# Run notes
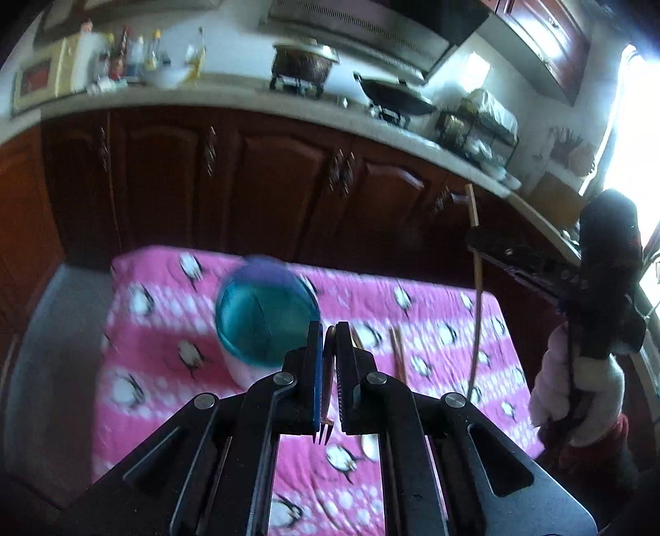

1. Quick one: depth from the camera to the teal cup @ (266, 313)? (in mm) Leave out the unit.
302
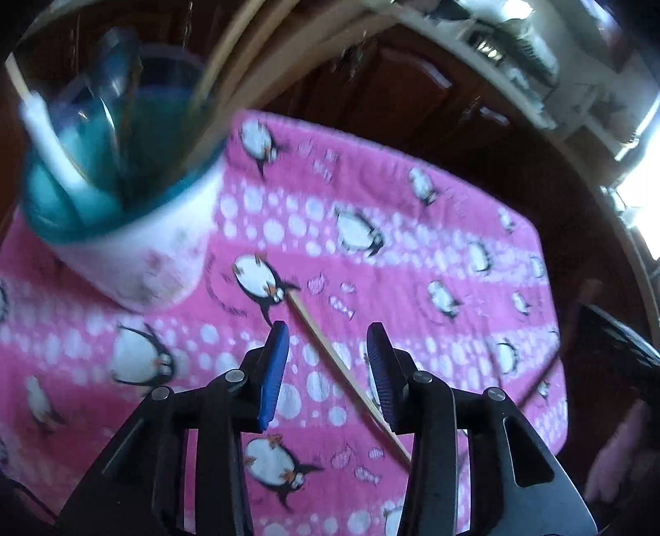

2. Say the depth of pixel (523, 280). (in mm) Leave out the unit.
335
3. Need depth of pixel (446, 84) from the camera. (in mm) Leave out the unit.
532
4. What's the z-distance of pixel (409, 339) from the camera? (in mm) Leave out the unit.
214
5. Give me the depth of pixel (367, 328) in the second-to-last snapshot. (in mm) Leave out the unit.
444
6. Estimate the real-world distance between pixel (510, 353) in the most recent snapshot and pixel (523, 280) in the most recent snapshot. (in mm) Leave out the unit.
155
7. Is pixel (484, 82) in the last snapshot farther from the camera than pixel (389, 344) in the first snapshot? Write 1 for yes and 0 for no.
1
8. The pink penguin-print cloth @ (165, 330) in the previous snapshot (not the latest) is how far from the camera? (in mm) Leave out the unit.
309
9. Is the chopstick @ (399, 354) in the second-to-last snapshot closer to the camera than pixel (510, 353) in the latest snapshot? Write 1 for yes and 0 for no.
0
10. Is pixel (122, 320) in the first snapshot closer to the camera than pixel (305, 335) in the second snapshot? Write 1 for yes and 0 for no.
0
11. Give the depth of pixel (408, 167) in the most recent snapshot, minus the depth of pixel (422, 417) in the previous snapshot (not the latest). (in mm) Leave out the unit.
207
